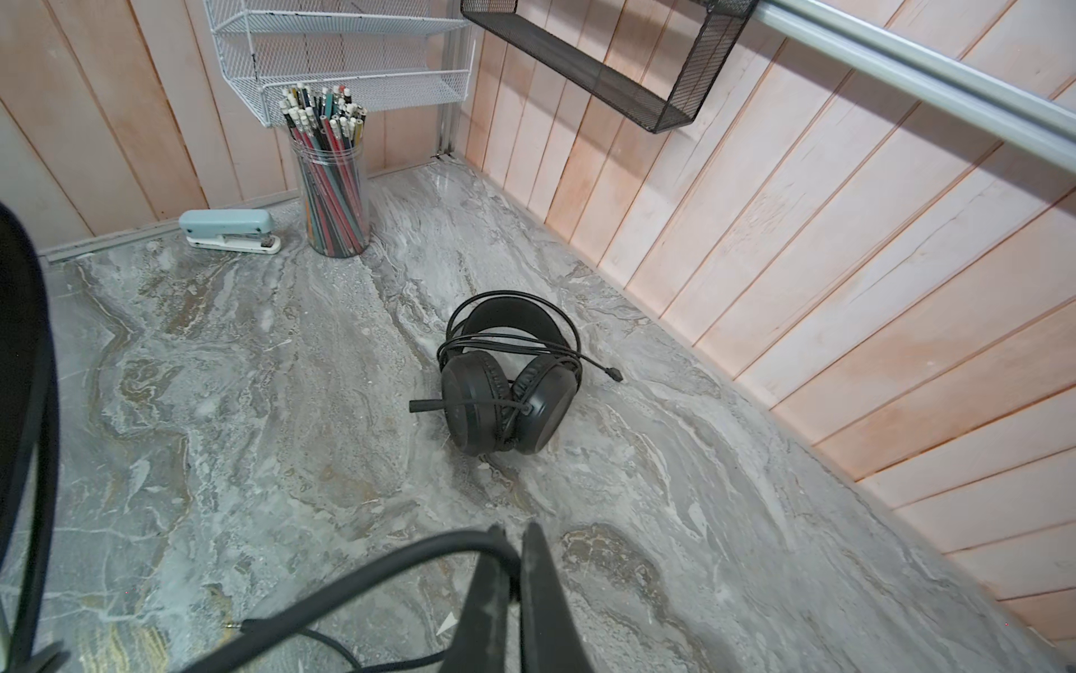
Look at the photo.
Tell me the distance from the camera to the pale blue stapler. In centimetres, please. Roughly 48.1 centimetres.
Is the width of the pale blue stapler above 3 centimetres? Yes.
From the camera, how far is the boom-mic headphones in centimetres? Roughly 35.1 centimetres.
